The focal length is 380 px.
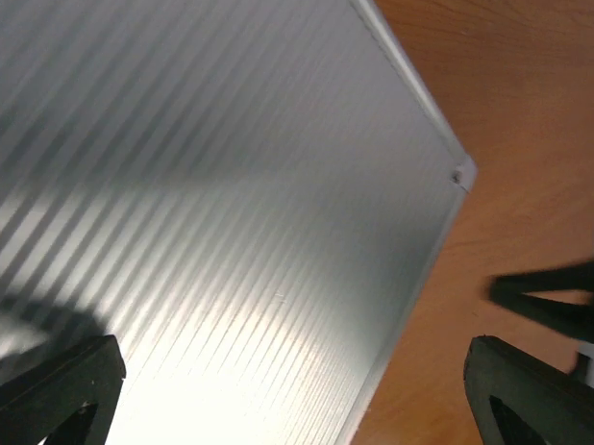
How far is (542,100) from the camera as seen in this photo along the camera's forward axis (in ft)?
1.225

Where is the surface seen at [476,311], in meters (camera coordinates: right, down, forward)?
(0.172, 0.086, 0.361)

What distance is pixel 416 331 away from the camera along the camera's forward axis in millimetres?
301

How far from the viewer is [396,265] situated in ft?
0.600

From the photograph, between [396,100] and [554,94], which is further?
[554,94]

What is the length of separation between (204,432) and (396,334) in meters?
0.105

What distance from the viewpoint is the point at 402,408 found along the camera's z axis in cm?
31.0

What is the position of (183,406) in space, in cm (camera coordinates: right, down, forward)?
(-3.7, 6.0, 12.2)

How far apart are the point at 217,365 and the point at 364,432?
0.206 metres

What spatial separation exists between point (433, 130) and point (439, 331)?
204 millimetres

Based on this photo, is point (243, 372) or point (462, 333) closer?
point (243, 372)

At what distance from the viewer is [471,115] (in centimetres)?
29.7

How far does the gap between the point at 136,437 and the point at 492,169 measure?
33.2 cm

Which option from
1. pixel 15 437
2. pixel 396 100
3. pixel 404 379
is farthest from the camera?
pixel 404 379

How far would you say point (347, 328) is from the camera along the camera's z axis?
167mm

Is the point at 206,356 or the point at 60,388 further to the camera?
the point at 206,356

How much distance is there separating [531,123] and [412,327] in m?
0.234

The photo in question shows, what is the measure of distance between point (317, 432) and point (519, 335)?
379 millimetres

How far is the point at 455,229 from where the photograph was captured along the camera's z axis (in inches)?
12.24

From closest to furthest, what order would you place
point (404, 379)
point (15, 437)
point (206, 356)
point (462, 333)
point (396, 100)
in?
1. point (15, 437)
2. point (206, 356)
3. point (396, 100)
4. point (404, 379)
5. point (462, 333)

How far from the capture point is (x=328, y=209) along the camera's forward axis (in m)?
0.151

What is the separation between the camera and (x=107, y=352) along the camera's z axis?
88mm

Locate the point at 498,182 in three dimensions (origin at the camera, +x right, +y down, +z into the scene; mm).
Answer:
(183, -37, 342)
